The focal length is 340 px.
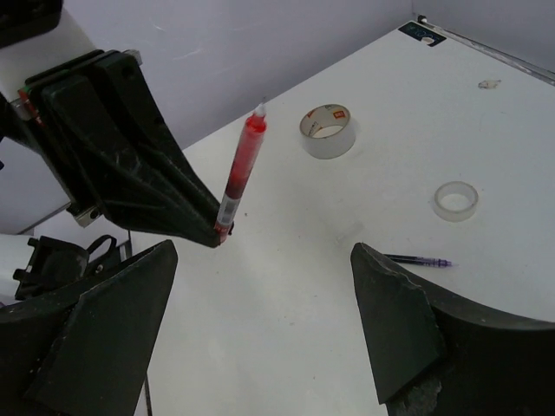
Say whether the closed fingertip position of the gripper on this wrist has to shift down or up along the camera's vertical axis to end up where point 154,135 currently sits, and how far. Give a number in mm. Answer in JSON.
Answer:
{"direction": "up", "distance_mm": 64}

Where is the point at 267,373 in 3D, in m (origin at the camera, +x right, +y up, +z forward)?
(-0.012, -0.188, 0.395)

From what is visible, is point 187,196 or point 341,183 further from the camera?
point 341,183

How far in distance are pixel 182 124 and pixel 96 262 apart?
32.7 cm

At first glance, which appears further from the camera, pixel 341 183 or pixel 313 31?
pixel 313 31

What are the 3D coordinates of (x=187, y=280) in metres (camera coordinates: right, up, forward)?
(-0.136, -0.102, 0.512)

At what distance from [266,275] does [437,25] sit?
0.616 metres

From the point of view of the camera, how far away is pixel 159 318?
130 mm

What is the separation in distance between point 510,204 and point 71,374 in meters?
0.473

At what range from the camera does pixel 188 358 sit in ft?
1.442

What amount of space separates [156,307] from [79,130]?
0.371 ft

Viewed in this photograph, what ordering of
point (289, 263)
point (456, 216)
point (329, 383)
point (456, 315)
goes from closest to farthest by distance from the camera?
point (456, 315) < point (329, 383) < point (456, 216) < point (289, 263)

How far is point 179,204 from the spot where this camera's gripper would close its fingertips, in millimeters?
82

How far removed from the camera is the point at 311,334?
1.325ft

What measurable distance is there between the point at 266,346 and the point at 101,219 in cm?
44.4

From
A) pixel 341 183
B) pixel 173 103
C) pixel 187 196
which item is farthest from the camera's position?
pixel 173 103

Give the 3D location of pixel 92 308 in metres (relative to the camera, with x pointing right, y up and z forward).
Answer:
(-0.045, -0.024, 0.083)

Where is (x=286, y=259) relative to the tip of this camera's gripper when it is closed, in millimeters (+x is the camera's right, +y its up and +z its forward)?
(18, -48, 326)

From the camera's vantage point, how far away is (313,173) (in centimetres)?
55.0

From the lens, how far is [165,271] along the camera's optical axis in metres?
0.135

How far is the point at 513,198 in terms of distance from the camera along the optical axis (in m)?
0.414

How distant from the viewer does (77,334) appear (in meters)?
0.077

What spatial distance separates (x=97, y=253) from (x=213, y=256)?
24.2 centimetres

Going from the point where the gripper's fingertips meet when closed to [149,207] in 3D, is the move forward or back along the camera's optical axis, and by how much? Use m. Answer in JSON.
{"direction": "forward", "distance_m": 0.067}

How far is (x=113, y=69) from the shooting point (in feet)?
0.623

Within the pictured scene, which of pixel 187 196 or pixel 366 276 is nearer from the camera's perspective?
pixel 366 276

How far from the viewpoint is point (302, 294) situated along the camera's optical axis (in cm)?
43.8
